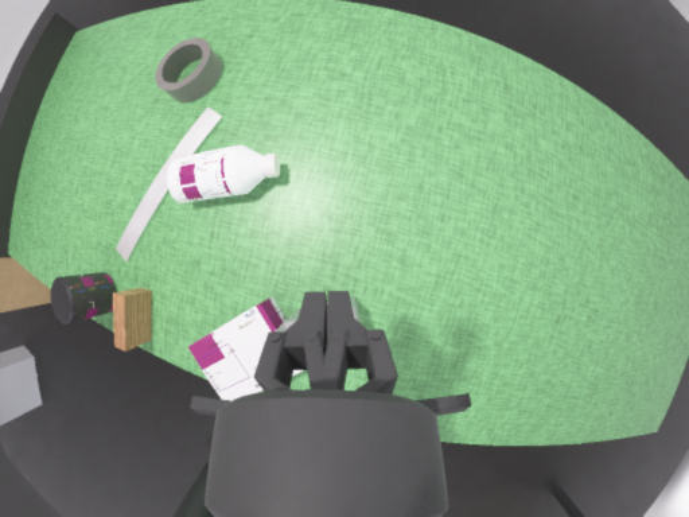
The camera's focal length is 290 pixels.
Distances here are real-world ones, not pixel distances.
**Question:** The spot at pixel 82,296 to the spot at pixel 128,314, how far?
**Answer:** 8.9 centimetres

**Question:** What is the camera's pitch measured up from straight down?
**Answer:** 3°

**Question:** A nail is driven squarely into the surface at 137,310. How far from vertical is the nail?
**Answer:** 90°

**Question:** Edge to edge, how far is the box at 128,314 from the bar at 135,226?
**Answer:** 5.0 centimetres

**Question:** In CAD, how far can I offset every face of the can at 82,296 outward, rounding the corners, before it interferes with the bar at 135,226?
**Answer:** 5.1 centimetres

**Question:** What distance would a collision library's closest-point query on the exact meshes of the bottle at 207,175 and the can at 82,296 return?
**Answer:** 21.0 centimetres

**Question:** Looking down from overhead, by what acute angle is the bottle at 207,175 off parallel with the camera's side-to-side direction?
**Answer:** 4°

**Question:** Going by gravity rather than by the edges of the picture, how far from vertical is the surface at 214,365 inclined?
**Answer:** 90°

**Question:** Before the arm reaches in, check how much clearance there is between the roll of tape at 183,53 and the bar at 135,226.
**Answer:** 3.2 centimetres

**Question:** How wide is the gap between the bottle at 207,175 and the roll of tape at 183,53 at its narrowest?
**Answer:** 11.3 centimetres

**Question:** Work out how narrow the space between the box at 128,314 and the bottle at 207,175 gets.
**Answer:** 15.2 centimetres

